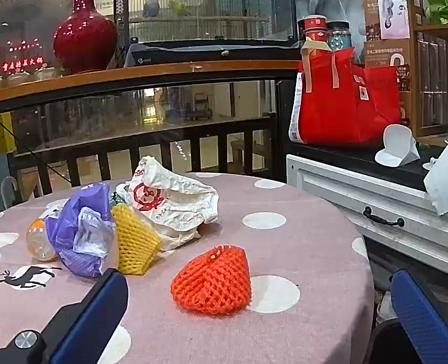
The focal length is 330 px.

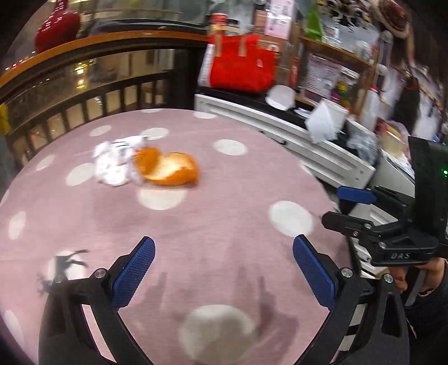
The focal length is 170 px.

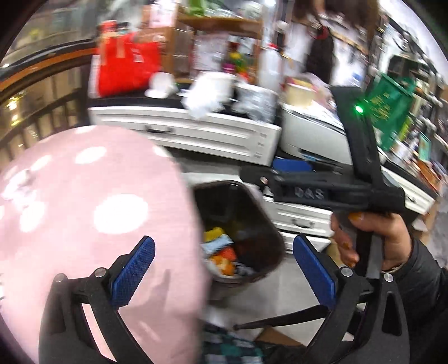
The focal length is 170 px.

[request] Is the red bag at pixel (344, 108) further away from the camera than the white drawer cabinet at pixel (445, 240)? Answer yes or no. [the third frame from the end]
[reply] yes
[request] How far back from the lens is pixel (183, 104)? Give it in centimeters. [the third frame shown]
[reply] 48.8 cm
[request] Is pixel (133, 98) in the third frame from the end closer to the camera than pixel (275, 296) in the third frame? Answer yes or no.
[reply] no
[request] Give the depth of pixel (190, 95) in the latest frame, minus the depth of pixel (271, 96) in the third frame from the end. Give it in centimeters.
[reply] -119.2 cm
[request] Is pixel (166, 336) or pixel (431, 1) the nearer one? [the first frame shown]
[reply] pixel (166, 336)
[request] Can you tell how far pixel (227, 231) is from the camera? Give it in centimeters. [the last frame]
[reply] 64.8 cm
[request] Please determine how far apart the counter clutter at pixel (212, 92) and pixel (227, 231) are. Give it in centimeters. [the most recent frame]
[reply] 48.8 cm
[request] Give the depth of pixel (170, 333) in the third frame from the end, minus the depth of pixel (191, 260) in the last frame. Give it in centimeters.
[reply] 11.6 cm
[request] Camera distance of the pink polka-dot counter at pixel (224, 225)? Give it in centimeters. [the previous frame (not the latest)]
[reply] 21.3 cm
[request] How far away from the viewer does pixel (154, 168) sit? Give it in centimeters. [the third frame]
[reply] 26.5 cm
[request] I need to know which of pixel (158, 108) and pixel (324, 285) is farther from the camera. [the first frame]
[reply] pixel (158, 108)
